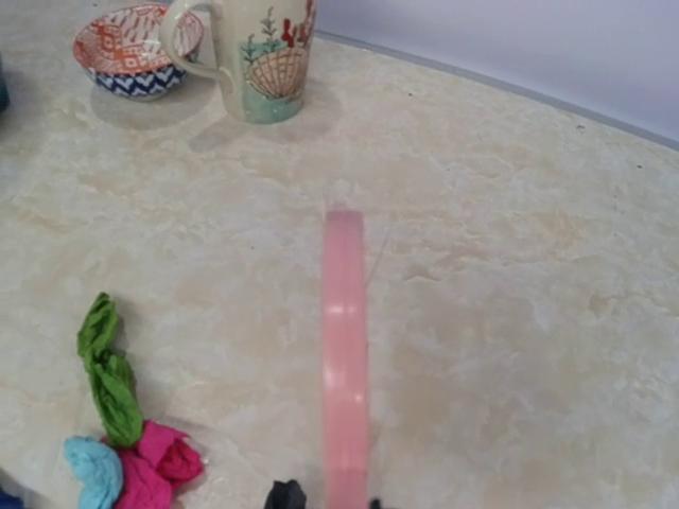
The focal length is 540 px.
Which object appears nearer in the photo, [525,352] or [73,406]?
[73,406]

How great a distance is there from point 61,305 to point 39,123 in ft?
0.676

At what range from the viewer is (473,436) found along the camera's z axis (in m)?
0.320

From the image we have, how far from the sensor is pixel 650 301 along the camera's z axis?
39.3 centimetres

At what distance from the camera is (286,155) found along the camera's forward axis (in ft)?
1.479

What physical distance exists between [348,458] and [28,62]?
57.3 centimetres

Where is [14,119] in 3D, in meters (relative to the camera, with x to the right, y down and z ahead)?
(-0.300, -0.127, 0.455)

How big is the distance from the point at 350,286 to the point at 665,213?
457 mm

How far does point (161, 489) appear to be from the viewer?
0.857ft

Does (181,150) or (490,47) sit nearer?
(181,150)

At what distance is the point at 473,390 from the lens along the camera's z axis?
0.338 meters

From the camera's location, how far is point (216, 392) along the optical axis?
1.059 feet

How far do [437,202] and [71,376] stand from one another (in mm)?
300

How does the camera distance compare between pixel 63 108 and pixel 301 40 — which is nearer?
pixel 301 40

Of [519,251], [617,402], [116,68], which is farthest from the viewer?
[116,68]

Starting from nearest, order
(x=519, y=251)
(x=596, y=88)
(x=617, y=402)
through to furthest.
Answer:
(x=617, y=402)
(x=519, y=251)
(x=596, y=88)

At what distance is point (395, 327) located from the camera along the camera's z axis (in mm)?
362

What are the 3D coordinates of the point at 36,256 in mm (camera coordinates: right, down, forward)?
(-219, 1, 369)

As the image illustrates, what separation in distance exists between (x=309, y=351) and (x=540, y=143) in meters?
0.309

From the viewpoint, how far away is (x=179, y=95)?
0.488m

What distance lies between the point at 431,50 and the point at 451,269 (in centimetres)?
29.4

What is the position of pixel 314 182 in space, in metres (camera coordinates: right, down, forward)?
(-0.016, -0.058, 0.434)

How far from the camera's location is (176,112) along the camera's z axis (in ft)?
1.550
